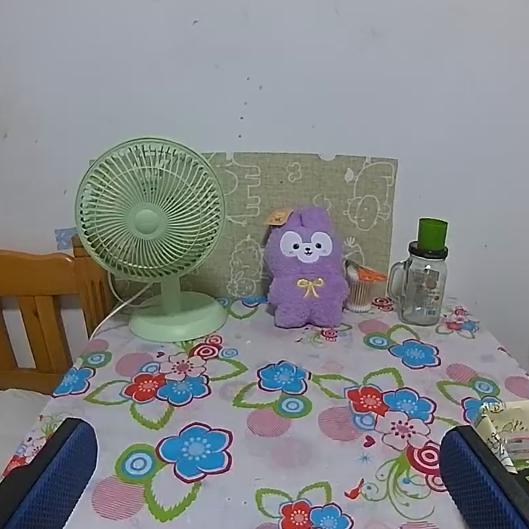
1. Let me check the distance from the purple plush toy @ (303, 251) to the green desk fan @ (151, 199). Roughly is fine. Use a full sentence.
Between the purple plush toy @ (303, 251) and the green desk fan @ (151, 199), the distance is 29 centimeters.
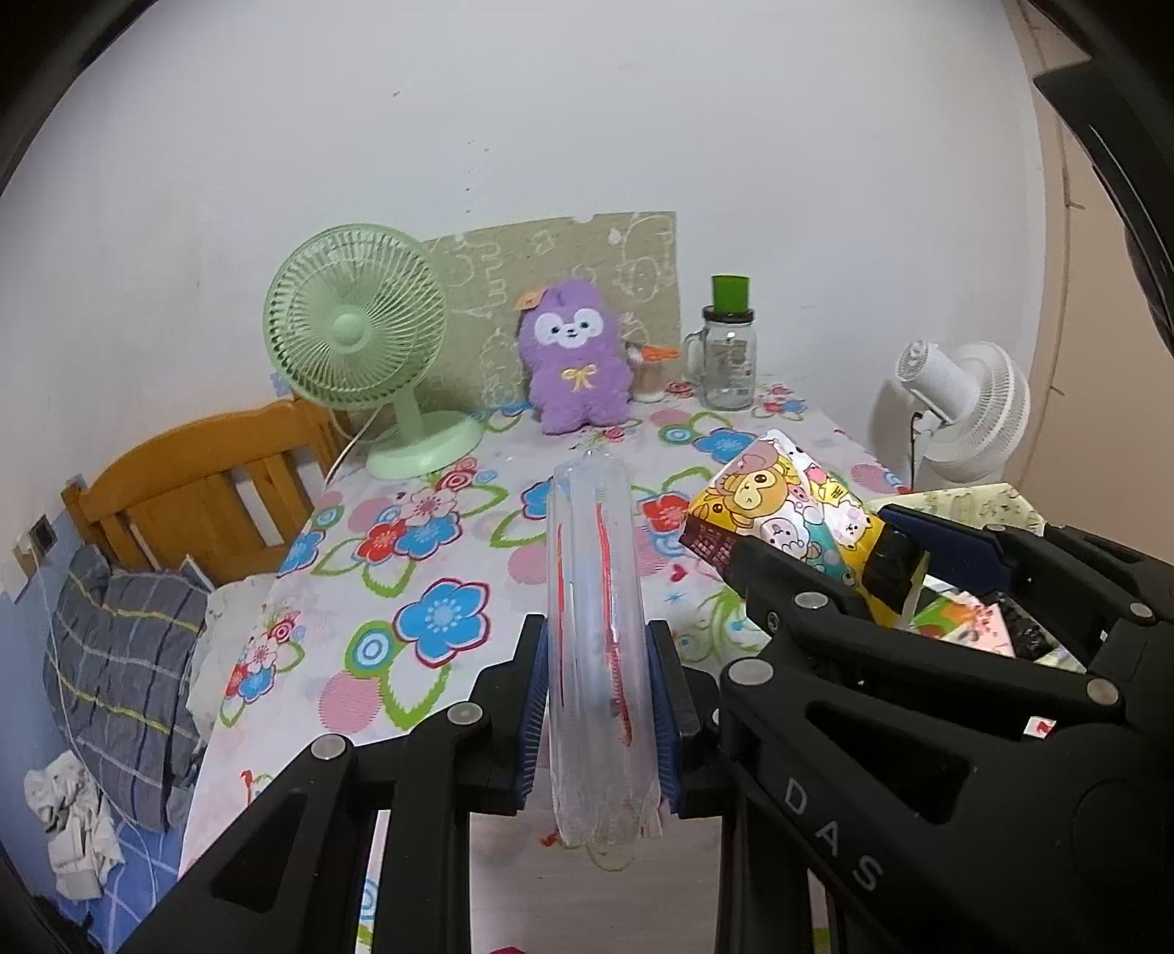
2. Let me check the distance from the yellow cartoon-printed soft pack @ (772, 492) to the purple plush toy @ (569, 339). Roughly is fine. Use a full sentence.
Between the yellow cartoon-printed soft pack @ (772, 492) and the purple plush toy @ (569, 339), the distance is 49 centimeters.
